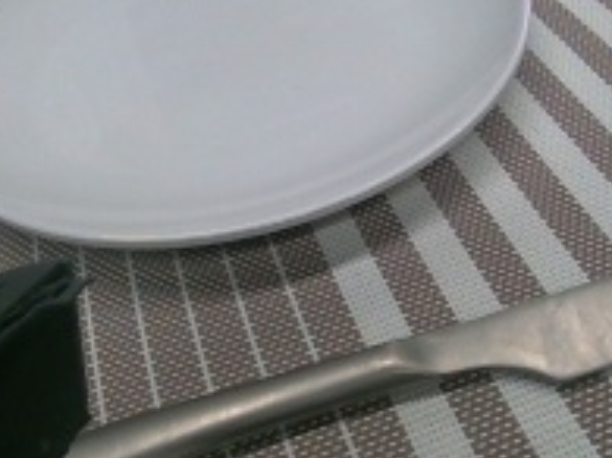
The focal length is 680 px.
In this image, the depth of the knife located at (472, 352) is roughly 152 millimetres.
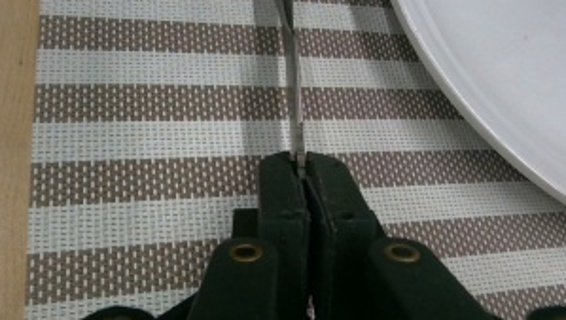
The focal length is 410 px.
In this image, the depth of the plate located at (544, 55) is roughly 161 millimetres.
